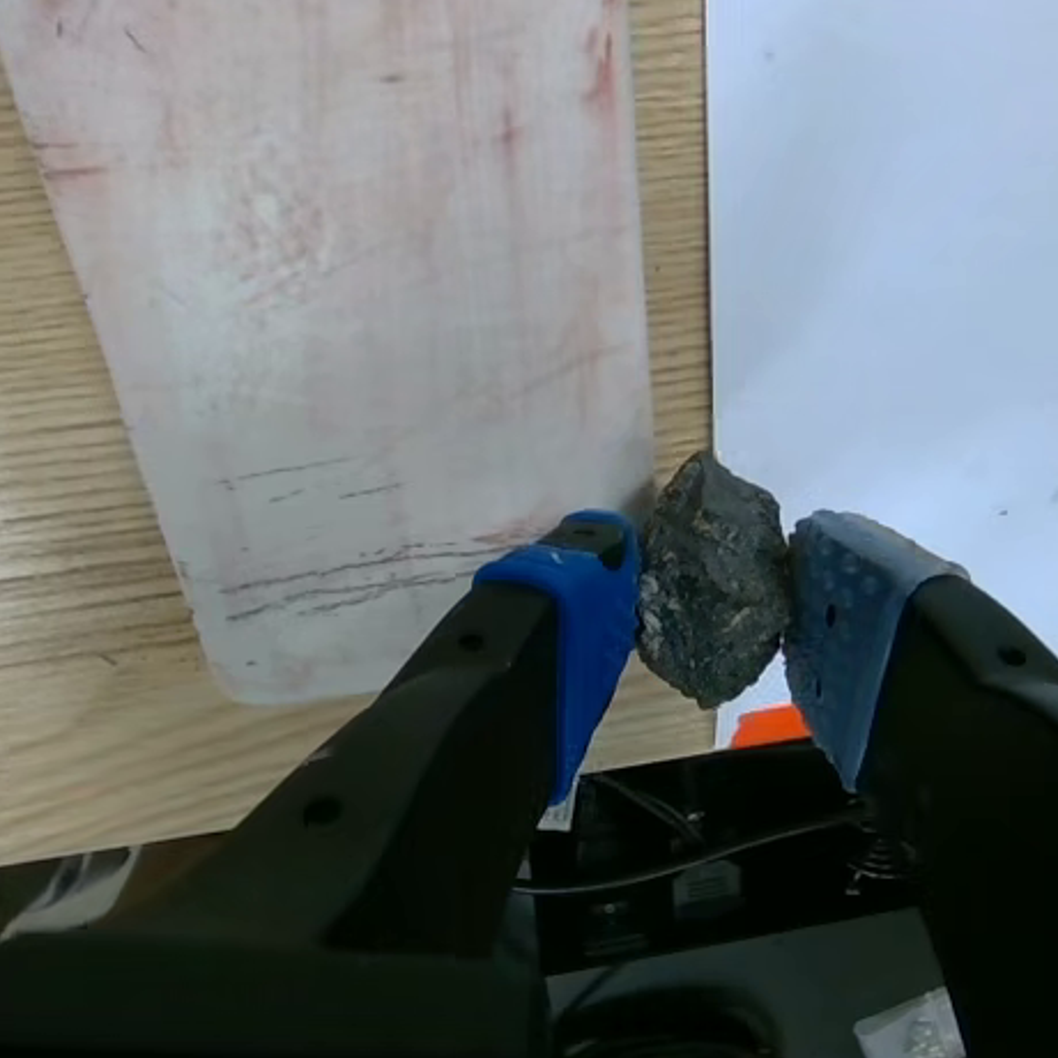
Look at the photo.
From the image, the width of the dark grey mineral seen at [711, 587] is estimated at 0.02 m.
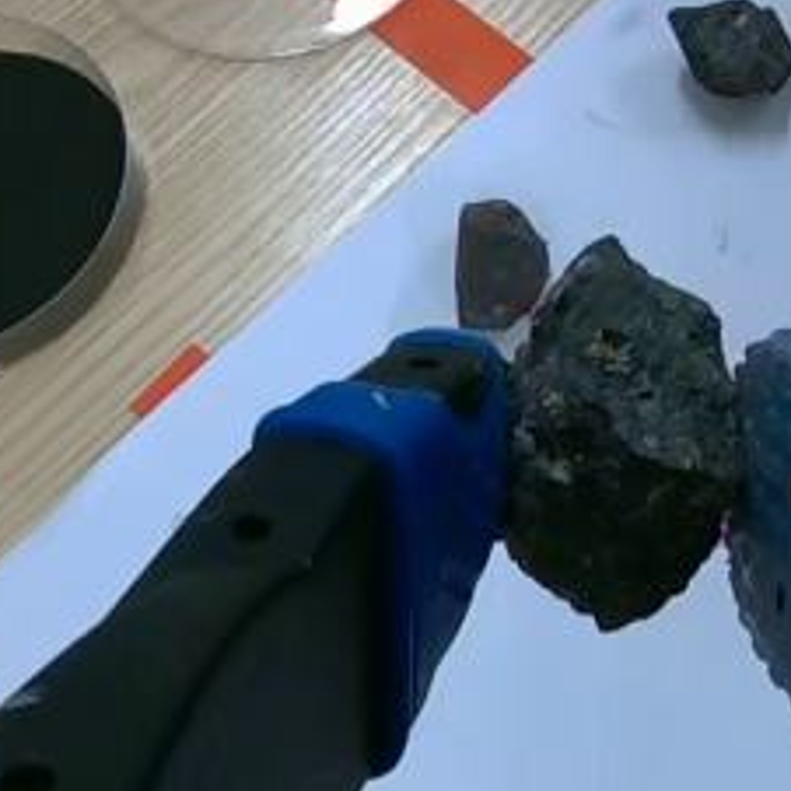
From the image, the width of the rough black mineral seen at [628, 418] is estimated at 0.02 m.
